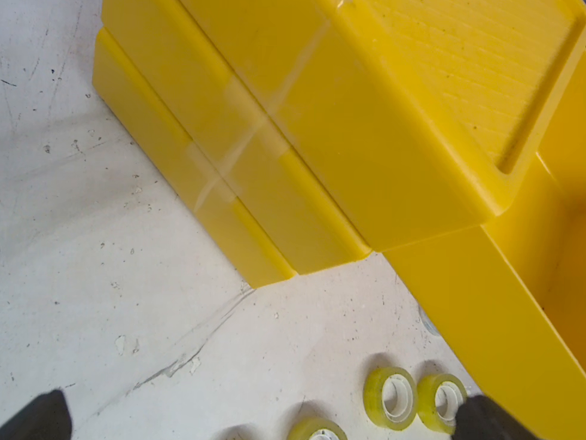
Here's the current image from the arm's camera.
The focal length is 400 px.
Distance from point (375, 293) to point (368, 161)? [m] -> Around 0.251 m.
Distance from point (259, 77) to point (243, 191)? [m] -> Around 0.083 m.
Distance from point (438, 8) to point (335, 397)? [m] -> Around 0.290 m.
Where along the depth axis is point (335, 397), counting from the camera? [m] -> Close to 0.355 m.
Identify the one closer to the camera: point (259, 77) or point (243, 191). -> Point (259, 77), I think.
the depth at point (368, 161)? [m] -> Depth: 0.174 m.
